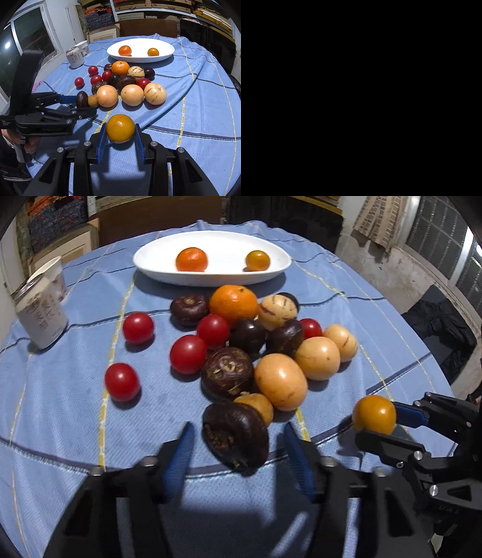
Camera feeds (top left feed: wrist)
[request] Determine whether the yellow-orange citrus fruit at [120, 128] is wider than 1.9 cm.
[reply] yes
